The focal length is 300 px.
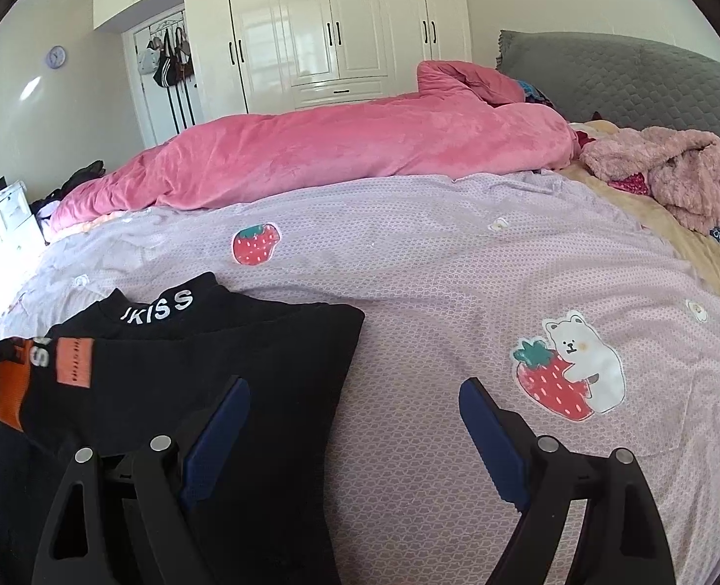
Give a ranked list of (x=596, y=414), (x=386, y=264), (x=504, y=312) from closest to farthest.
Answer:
1. (x=596, y=414)
2. (x=504, y=312)
3. (x=386, y=264)

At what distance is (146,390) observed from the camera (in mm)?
173

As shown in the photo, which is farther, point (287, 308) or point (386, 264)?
point (386, 264)

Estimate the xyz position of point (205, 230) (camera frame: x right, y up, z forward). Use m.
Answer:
(-0.209, 0.086, 0.368)

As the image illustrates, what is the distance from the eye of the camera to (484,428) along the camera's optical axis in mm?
86

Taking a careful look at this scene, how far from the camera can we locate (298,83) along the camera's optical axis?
2.022 meters

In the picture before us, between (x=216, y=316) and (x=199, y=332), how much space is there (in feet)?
0.067

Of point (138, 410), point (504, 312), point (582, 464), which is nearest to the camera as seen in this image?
point (582, 464)

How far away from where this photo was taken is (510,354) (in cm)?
18.5

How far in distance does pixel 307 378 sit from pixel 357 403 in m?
0.033

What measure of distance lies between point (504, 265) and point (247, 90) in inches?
102.57

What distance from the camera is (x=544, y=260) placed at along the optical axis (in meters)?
0.257

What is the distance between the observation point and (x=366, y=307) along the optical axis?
9.13 inches

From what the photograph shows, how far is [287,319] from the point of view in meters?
0.216

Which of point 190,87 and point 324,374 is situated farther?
point 190,87

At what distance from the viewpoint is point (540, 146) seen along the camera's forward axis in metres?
0.440

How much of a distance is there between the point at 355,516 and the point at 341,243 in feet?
0.800

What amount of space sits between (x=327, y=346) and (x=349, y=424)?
50mm

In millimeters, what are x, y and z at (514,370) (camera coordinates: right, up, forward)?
(101, -50, 175)

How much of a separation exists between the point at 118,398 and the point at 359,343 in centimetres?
19.5

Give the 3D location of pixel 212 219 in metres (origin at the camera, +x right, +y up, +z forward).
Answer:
(-0.210, 0.106, 0.388)

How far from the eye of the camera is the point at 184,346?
20.5 cm

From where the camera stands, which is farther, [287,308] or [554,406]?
[287,308]
